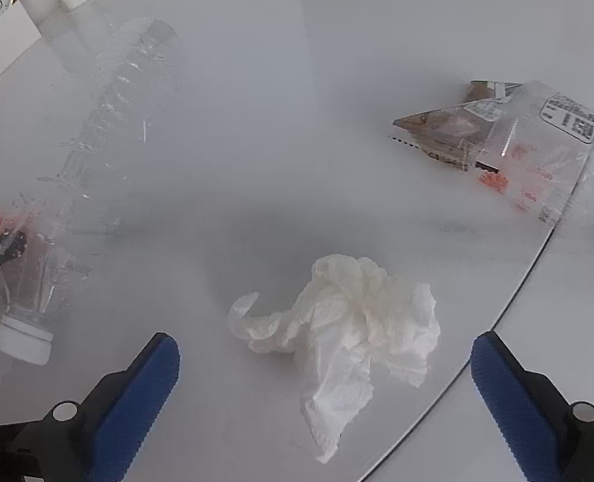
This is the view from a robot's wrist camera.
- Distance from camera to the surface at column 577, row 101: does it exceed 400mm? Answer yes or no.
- No.
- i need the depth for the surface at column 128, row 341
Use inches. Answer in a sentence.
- The camera is separated from the surface at column 128, row 341 by 6.5in.
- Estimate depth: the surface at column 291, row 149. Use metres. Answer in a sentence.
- Relative to the camera, the surface at column 291, row 149 sits at a depth of 0.196m.
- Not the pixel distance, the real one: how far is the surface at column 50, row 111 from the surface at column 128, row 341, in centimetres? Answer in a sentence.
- As the crow flies, the surface at column 50, row 111 to the surface at column 128, row 341 is 26.2cm.
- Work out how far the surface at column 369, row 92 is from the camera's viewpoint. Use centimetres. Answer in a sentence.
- Measured from the camera, the surface at column 369, row 92 is 20.7cm away.
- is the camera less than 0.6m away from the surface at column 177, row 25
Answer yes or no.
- Yes.
